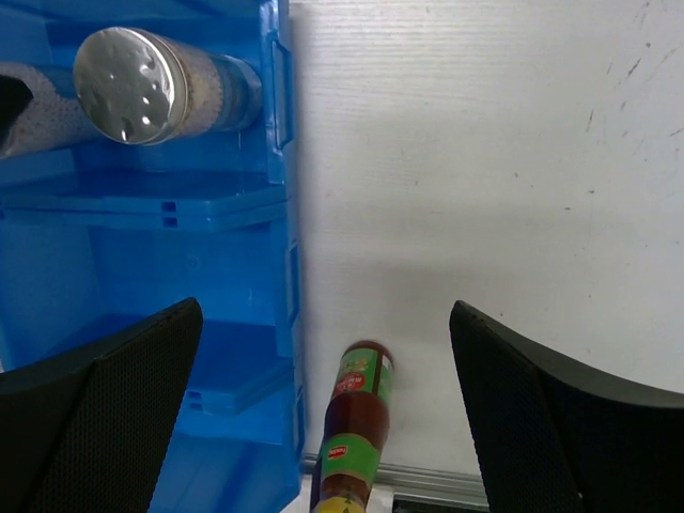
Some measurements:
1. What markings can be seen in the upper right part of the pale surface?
Small dark scratches and specks
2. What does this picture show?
A dark gripper is held over a pale, scuffed surface, with a blue plastic organizer holding clear containers on the left and a dark red bottle with green labels near the bottom.
3. Tell me the sideways distance I'd have to cover to line up with the point at pixel (140, 277). Answer in cm.
Left: 20.3 centimetres
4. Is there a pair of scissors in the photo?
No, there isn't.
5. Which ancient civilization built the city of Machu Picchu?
The Inca built Machu Picchu.
